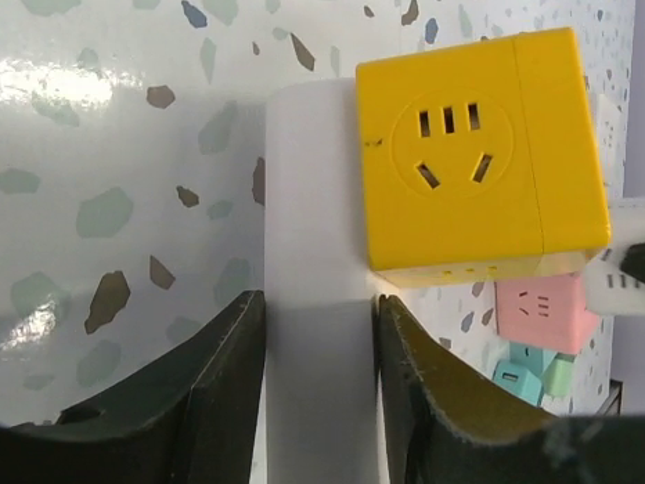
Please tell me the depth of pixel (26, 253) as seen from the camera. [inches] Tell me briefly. 6.1 inches or so.
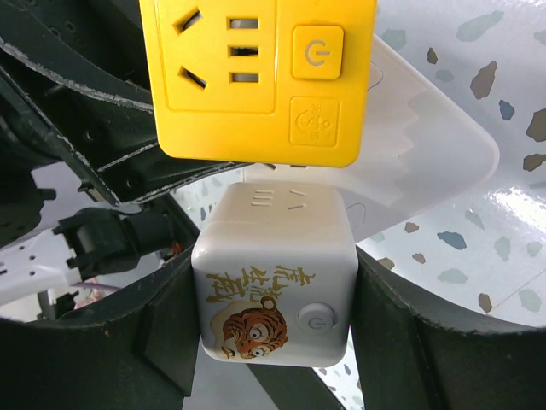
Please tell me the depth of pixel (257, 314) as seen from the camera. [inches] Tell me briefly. 4.5 inches or so.
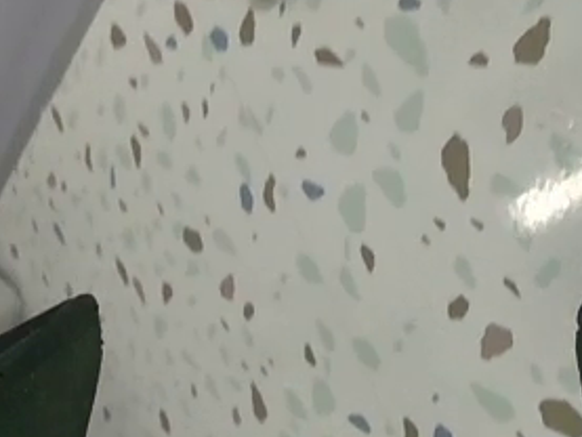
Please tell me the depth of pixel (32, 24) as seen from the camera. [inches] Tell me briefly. 21.1 inches or so.
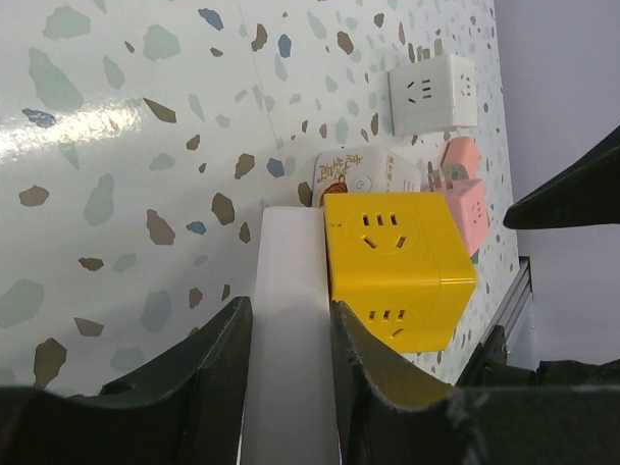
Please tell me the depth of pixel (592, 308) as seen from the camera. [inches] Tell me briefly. 27.3 inches or so.
